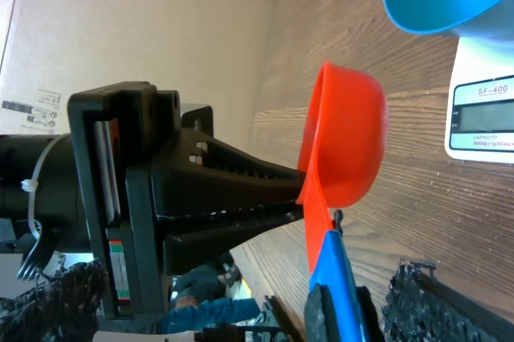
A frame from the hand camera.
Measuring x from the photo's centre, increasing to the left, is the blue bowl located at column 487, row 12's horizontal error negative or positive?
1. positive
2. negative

2.

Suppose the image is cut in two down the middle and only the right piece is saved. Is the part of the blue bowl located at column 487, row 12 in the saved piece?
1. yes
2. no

1.

